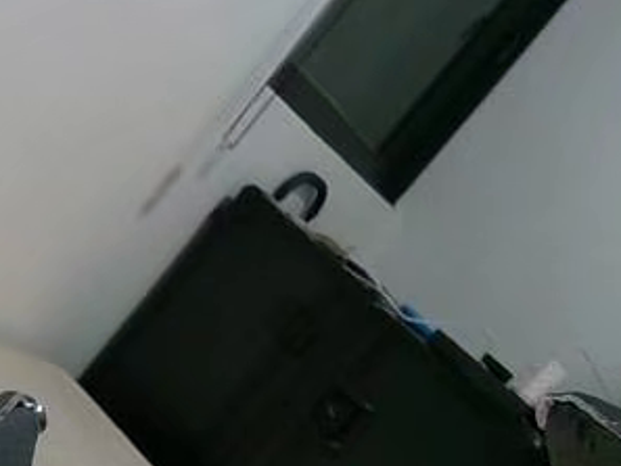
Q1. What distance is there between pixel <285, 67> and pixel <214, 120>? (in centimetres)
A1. Just about 14.2 cm.

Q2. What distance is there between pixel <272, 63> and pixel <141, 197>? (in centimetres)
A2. Just about 27.1 cm.

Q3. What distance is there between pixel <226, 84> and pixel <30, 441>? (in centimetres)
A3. Just about 112.6 cm.

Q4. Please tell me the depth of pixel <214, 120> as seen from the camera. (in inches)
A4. I'd estimate 48.5 in.

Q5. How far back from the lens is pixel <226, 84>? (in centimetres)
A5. Somewhere near 120.5 cm.

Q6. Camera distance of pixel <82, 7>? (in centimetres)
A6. The depth is 94.1 cm.

